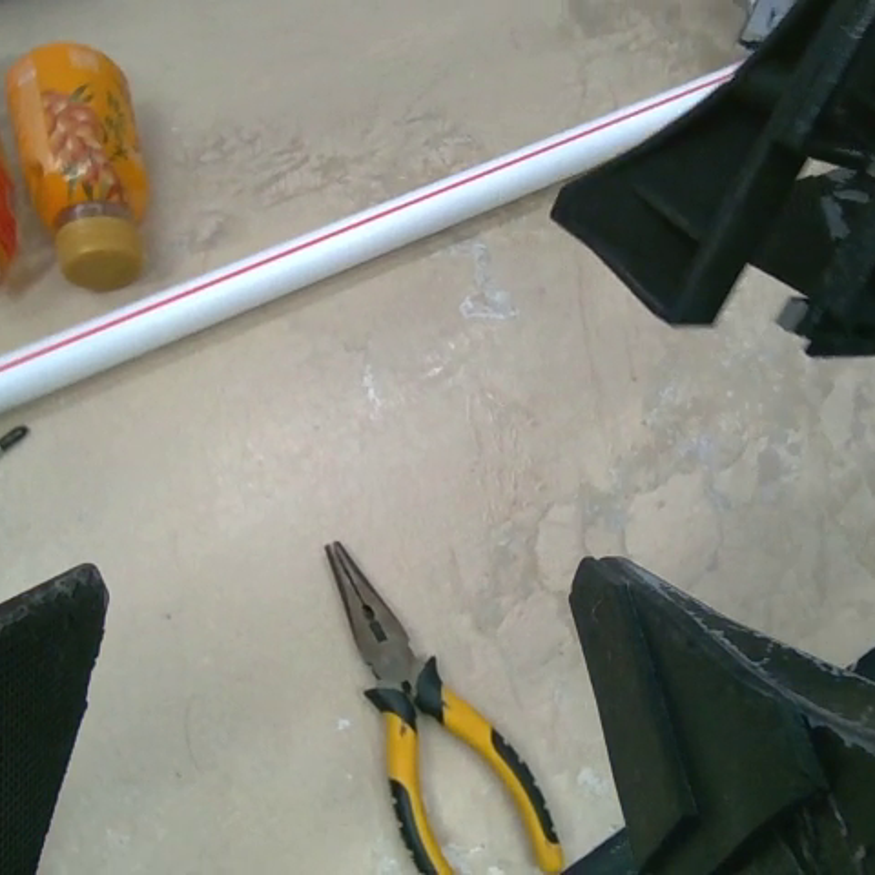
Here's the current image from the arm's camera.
1. Would nudging the camera leftward bring the orange bottle pack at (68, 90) closer to the middle of the view? Return JSON.
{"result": "yes"}
2. Judging by the camera image, is 'the gripper is not to the left of the orange bottle pack' false or true? Return JSON.
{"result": "true"}
